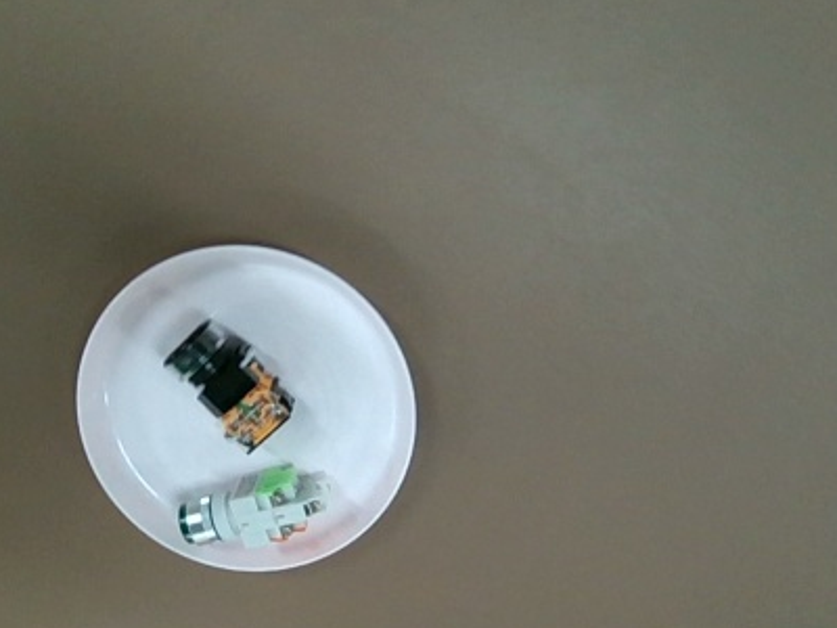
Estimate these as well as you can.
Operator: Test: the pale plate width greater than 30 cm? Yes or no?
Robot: no
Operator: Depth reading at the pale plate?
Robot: approx. 46 cm
